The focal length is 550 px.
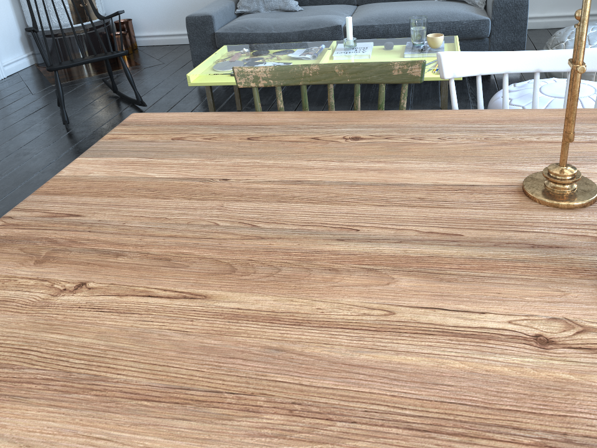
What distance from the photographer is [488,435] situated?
55 cm

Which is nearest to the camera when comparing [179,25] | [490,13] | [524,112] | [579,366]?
[579,366]

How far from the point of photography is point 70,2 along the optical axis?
15.2 feet

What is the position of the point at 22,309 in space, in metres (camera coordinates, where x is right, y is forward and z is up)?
(-0.38, 0.77, -0.12)

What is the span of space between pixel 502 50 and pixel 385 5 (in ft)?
3.14

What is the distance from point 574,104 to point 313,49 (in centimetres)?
1089

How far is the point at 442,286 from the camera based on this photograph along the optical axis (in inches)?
28.9

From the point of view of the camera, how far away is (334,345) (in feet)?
2.17

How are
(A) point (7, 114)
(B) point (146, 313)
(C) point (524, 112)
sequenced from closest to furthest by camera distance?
(B) point (146, 313) < (C) point (524, 112) < (A) point (7, 114)

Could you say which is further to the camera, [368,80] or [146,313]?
[368,80]

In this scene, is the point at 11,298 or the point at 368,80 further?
the point at 368,80

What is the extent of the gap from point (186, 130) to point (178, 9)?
14.0ft

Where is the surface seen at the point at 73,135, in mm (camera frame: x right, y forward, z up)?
(-1387, 3330, 544)

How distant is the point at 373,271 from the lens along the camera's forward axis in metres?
0.77

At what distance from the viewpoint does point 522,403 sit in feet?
1.88

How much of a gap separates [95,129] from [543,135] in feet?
9.59

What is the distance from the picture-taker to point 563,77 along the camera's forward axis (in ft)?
9.94

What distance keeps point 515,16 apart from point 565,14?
50.5 inches

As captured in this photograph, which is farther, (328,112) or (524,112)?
(328,112)

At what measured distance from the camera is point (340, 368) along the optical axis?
632mm

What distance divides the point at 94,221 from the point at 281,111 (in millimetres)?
581

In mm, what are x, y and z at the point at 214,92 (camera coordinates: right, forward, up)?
(-598, 3800, 928)

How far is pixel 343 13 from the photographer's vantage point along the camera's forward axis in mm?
3960
